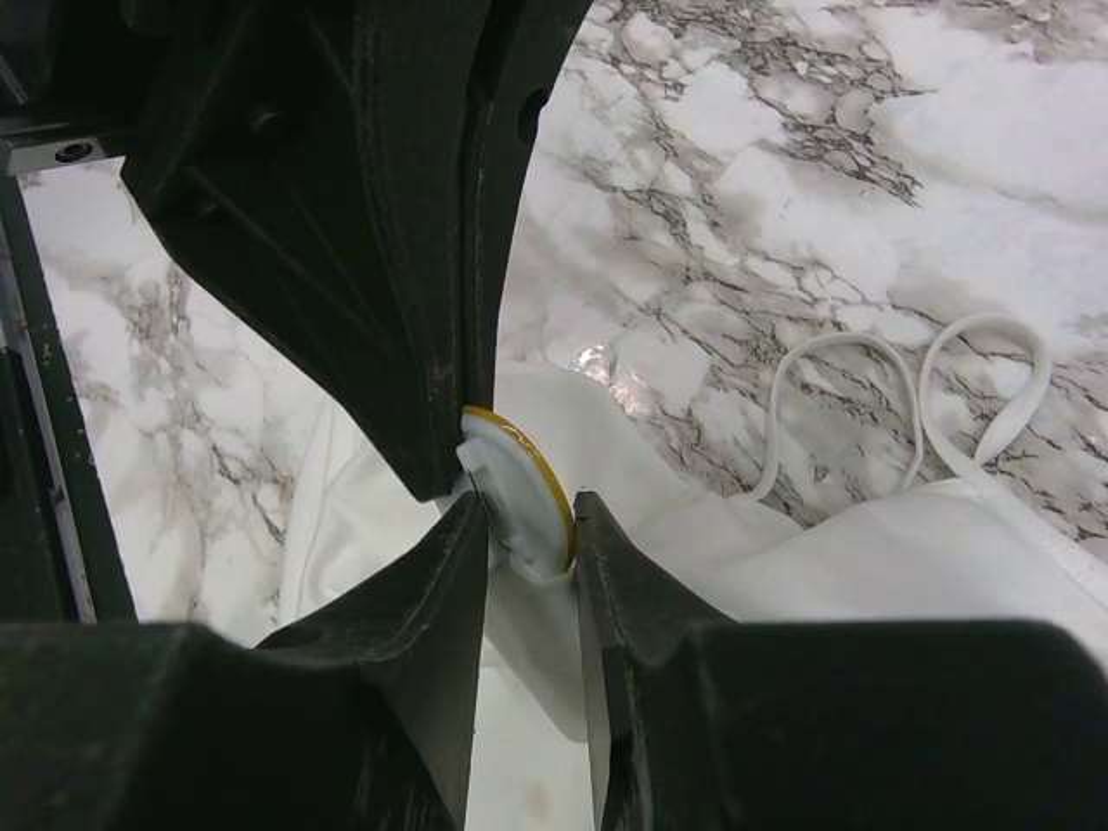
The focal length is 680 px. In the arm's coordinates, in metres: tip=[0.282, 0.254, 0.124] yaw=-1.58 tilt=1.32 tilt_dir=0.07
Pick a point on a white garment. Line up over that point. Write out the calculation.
White garment: pixel (940, 549)
Spot straight below the gripper: (531, 509)
Gap right in the picture ≈ 0.097 m
Gap up in the picture ≈ 0.002 m
Picture right, in the arm's axes = (cos(yaw), sin(yaw)) = (cos(-1.58), sin(-1.58)) = (-0.009, -1.000)
Picture up, in the arm's axes = (-sin(yaw), cos(yaw)) = (1.000, -0.009)
Move = gap right × picture right + gap up × picture up = 0.097 × (-0.009, -1.000) + 0.002 × (1.000, -0.009) = (0.001, -0.097) m
New position = tip + move = (0.282, 0.254) + (0.001, -0.097) = (0.283, 0.157) m
Distance to move = √(0.001² + (-0.097)²) = 0.097 m
Lined up before moving (within 0.02 m)? 0.097 ≥ 0.02, so no
